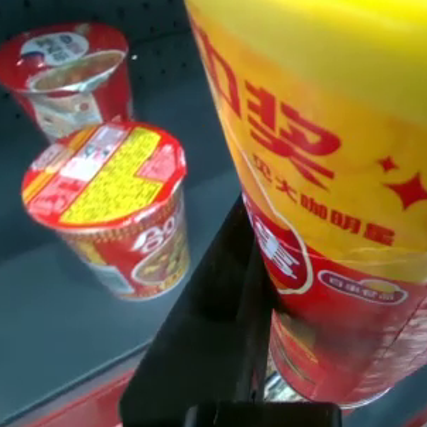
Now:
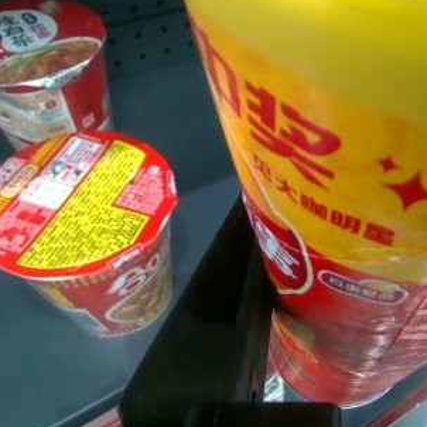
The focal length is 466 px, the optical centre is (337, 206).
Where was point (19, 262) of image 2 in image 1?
[60, 219]
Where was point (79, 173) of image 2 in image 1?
[107, 153]
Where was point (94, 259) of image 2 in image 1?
[118, 215]
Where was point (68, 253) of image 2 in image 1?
[98, 212]
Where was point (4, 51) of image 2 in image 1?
[47, 65]
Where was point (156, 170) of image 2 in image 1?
[169, 148]
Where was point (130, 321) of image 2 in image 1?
[153, 284]
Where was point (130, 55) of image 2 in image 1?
[152, 71]
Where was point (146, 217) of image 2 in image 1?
[161, 183]
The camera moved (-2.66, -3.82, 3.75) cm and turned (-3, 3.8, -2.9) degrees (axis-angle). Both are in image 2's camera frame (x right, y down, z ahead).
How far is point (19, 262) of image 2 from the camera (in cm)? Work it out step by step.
In image 1: (60, 219)
Lens distortion: small
Corrected for the turn = (60, 219) rotated by (3, -3.8, 2.9) degrees = (16, 179)
Parallax in y = 179 - 262 = -83 px
Pixels from centre = 179 - 206 = -27 px
Depth = (focal length * move down - pixels from centre * move ahead) / parallax = (466 * (-3.82) - (-27) * 3.75) / (-83) = (-1780.12 - (-101.25)) / (-83) = -1678.87 / (-83) = 20.2 cm
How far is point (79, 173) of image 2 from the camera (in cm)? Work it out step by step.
In image 1: (107, 153)
Lens distortion: small
Corrected for the turn = (107, 153) rotated by (3, -3.8, 2.9) degrees = (69, 113)
Parallax in y = 113 - 173 = -60 px
Pixels from centre = 113 - 206 = -93 px
Depth = (focal length * move down - pixels from centre * move ahead) / parallax = (466 * (-3.82) - (-93) * 3.75) / (-60) = (-1780.12 - (-348.75)) / (-60) = -1431.37 / (-60) = 23.9 cm
